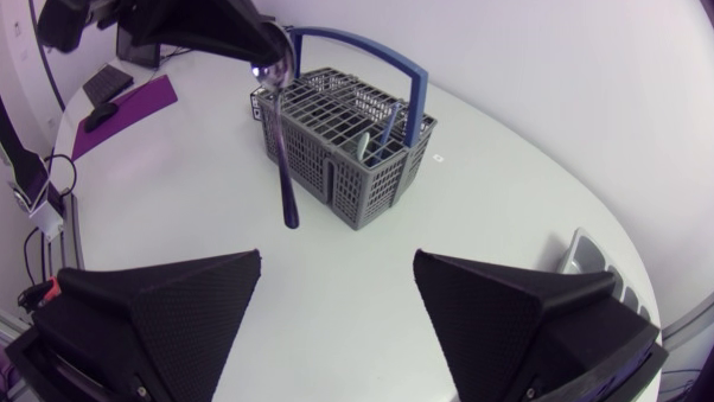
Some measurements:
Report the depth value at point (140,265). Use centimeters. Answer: The camera is 28.5 centimeters from point (140,265).
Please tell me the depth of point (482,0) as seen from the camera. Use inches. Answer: 17.4 inches, roughly.
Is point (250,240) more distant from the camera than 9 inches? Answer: Yes
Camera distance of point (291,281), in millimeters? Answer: 310 millimeters.
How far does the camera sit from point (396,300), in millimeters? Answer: Depth: 308 millimeters.
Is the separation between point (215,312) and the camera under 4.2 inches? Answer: Yes
